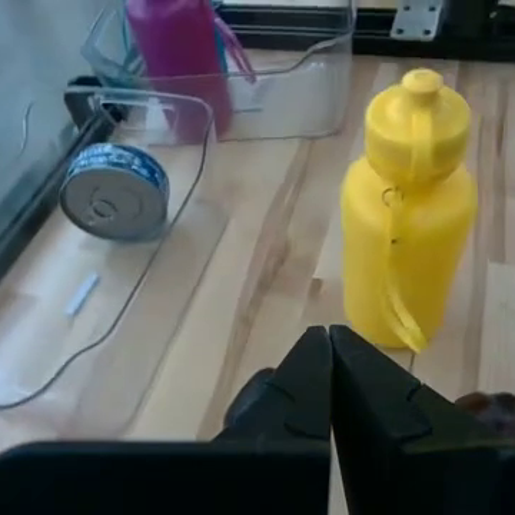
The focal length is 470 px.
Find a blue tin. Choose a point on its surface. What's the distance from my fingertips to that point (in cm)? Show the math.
Where the fingertips would meet: pixel (330, 342), depth ~ 11.0 cm
Blue tin: pixel (116, 192), depth ~ 37.3 cm
Forward = object depth - fingertip depth = 37.3 - 11.0 = 26.3 cm
Right of the fingertips ~ -14.8 cm
Down from the fingertips ~ -7.5 cm
Total distance = sqrt(forward**2 + right**2 + down**2) = sqrt(26.3**2 + (-14.8)**2 + (-7.5)**2) = 31.1 cm
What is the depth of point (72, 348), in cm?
36.2
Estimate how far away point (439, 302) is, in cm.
27.8
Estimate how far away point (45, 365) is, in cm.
35.6
